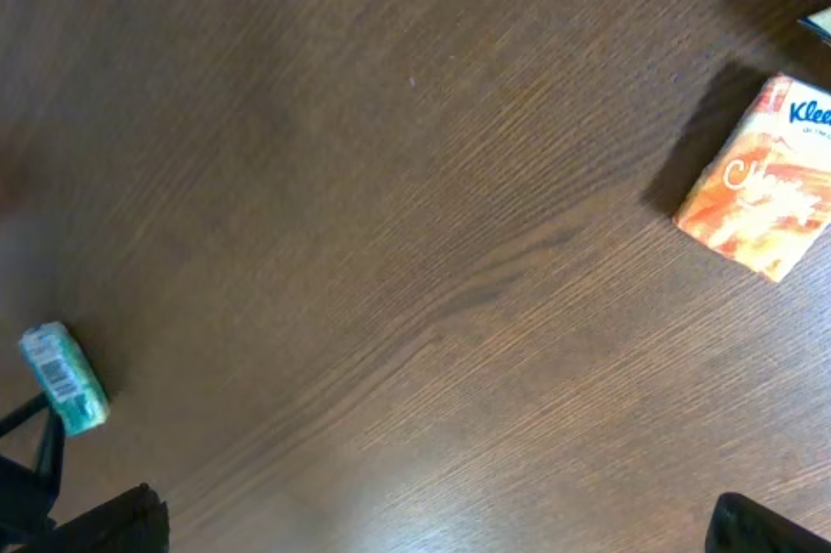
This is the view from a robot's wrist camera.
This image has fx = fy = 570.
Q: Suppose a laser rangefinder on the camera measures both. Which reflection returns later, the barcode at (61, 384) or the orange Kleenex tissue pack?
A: the barcode
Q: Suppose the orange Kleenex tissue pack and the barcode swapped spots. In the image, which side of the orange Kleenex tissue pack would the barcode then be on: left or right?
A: right
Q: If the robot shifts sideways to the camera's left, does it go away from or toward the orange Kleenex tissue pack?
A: away from
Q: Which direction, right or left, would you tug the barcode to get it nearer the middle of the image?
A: right
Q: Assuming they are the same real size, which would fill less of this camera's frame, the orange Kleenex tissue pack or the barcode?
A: the barcode
